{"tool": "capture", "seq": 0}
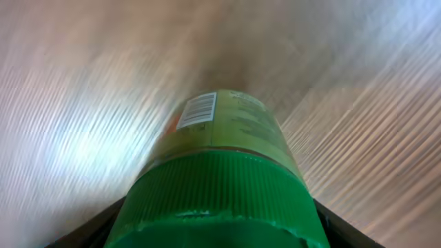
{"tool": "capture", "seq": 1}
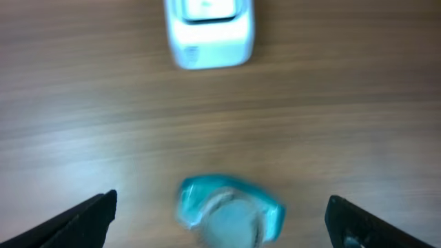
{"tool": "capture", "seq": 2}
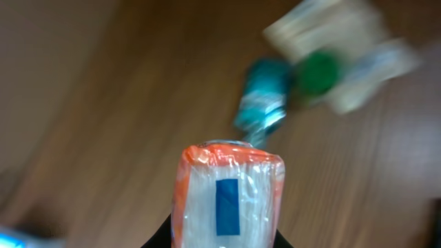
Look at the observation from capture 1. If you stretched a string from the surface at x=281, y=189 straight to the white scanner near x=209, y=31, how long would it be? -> around 20.4 centimeters
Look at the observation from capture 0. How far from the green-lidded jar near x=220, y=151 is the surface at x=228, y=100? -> around 4.4 centimeters
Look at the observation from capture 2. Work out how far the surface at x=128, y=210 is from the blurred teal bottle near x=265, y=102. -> around 32.7 centimeters
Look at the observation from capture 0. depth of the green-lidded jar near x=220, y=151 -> around 6.4 centimeters
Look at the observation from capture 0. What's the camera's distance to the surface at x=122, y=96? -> around 15.8 centimeters
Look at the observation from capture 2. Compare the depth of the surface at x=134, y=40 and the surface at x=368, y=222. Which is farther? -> the surface at x=134, y=40
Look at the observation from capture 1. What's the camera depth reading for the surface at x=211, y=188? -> around 25.5 centimeters
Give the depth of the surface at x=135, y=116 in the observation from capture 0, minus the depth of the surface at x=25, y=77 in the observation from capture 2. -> -26.9 centimeters
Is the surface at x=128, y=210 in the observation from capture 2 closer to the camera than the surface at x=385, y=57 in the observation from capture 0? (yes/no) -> no
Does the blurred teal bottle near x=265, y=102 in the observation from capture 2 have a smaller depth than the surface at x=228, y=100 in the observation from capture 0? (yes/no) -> no
